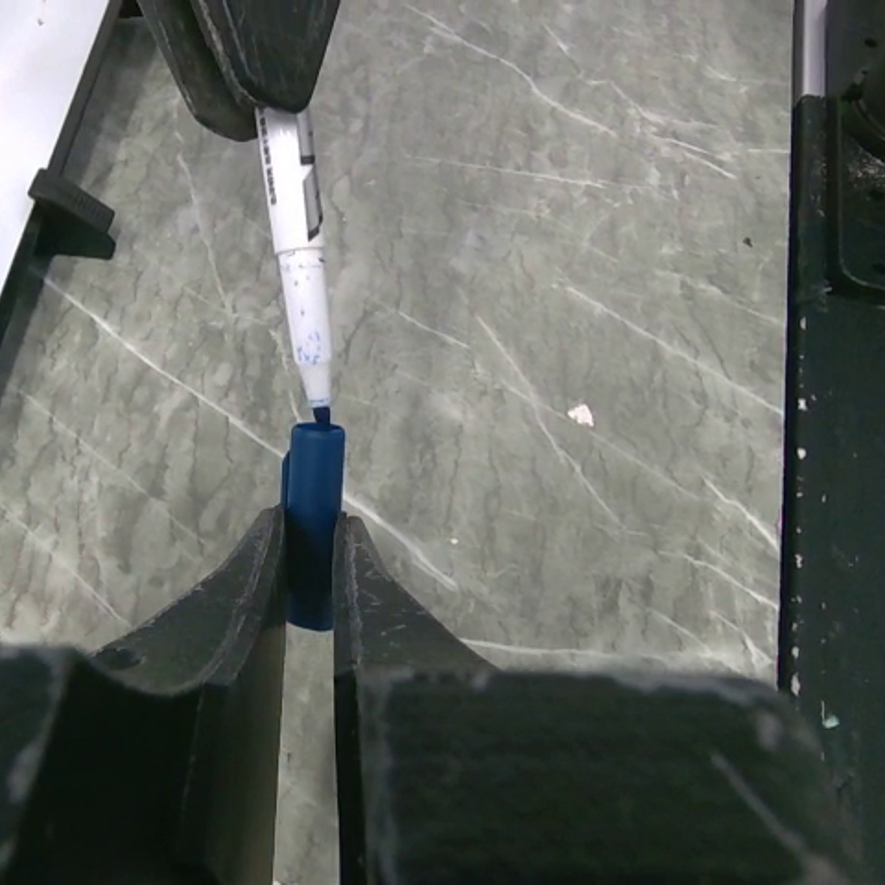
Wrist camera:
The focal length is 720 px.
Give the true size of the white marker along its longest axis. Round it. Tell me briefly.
Best guess, 0.05 m.
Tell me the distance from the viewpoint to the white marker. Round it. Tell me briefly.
Maybe 0.13 m.
